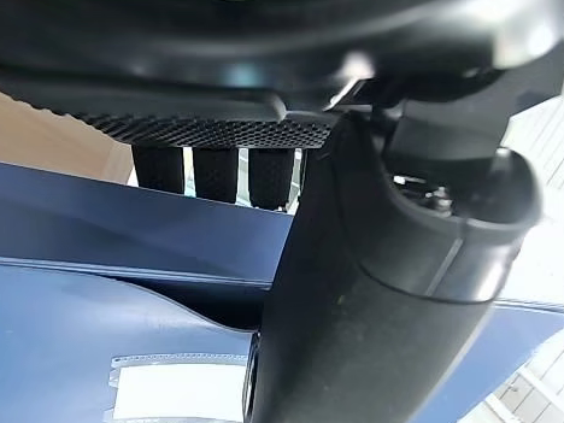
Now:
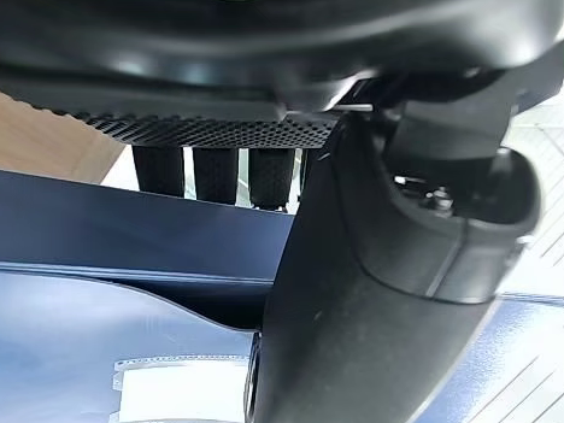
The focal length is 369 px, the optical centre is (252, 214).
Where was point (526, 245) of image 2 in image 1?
on the gripper
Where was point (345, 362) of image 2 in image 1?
on the gripper
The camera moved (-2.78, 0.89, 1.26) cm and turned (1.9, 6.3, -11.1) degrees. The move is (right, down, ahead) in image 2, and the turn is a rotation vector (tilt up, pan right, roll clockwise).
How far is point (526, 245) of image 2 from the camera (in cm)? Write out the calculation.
Same point in image 1: it moves with the camera, so can't triangulate
Estimated depth: about 6.0 cm
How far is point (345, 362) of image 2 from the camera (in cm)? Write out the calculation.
Same point in image 1: it moves with the camera, so can't triangulate
Estimated depth: about 7.1 cm
